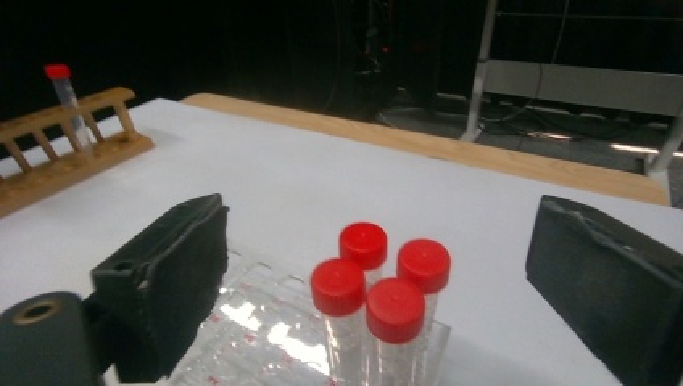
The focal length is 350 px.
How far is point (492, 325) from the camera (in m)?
0.247
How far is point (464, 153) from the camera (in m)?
0.483
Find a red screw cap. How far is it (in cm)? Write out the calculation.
Pixel: (337, 277)
Edge pixels: (338, 259), (338, 316)
Apparent size = 316 - 259 = 57 px
Actual size ~ 2.1 cm
Depth = focal length * actual size / apparent size = 350 * 2.1 / 57 = 12.9 cm
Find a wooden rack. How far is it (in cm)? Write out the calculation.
Pixel: (44, 179)
Edge pixels: (47, 109), (78, 180)
Apparent size = sqrt((78 - 47)**2 + (180 - 109)**2) = 77 px
Actual size ~ 8.8 cm
Depth = focal length * actual size / apparent size = 350 * 8.8 / 77 = 40.0 cm
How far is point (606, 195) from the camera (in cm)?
38.8
